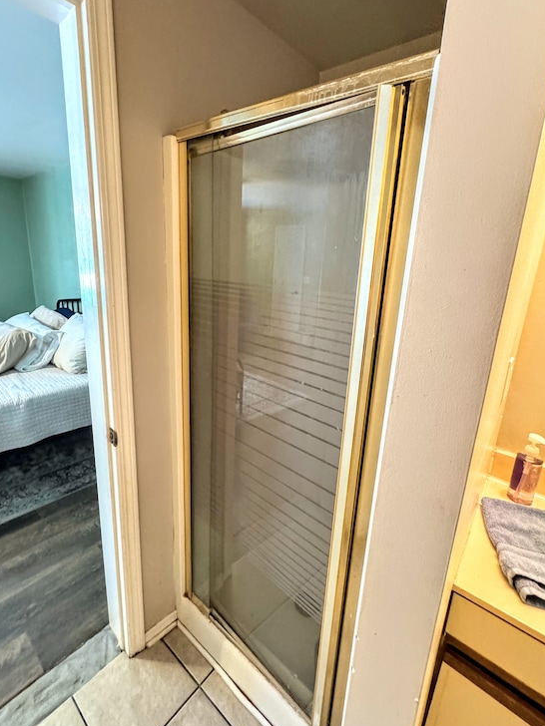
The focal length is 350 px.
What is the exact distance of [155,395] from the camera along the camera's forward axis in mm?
1220

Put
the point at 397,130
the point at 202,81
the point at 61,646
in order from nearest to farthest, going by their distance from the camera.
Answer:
the point at 397,130 → the point at 202,81 → the point at 61,646

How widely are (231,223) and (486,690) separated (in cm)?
124

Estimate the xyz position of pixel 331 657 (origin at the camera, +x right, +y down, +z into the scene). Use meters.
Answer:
(0.16, 0.78, 0.99)

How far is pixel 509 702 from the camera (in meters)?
0.72

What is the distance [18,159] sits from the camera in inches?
127

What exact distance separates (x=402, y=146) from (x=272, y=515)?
40.8 inches

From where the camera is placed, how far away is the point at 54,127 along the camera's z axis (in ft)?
7.89

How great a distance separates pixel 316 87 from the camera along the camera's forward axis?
2.34ft

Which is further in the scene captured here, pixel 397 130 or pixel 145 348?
pixel 145 348

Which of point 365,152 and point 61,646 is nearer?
point 365,152

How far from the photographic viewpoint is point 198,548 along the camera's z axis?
4.74 feet

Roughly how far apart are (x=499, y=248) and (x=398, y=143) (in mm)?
297

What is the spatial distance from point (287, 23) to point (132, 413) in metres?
1.52

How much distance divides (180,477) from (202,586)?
1.61 feet

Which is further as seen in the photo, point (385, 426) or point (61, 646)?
point (61, 646)

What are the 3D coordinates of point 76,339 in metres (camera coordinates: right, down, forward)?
(-1.45, -0.18, 2.55)

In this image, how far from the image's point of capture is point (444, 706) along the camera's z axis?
81 cm

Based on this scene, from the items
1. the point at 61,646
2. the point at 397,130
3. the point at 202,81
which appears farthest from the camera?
the point at 61,646

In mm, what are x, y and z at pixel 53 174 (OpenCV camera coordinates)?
(-2357, -2042, 3612)

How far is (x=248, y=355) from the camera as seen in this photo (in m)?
1.08

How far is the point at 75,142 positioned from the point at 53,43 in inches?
38.4

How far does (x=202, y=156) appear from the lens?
1032mm
